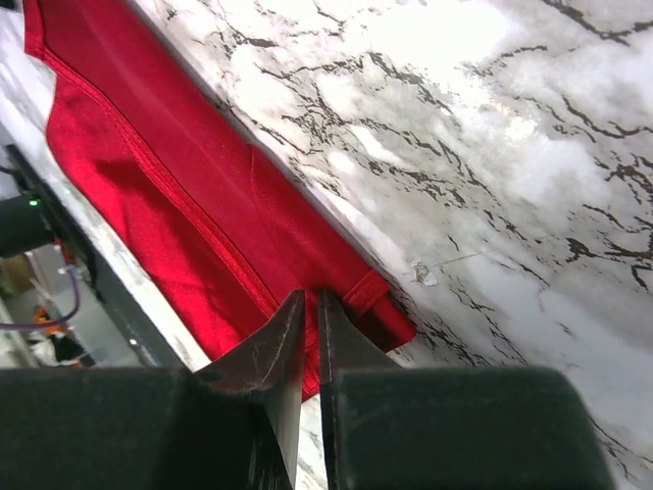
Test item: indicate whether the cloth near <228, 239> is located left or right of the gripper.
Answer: left
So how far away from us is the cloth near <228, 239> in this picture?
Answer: about 0.180 m
